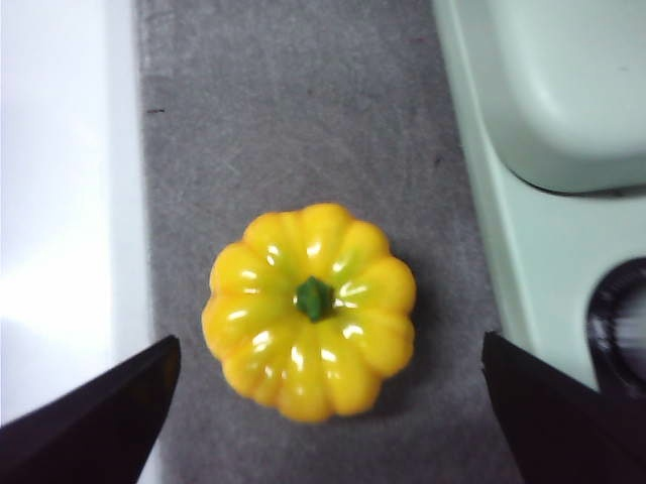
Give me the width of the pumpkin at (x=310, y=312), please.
about 7.3 centimetres
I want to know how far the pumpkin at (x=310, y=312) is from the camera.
about 15.3 centimetres
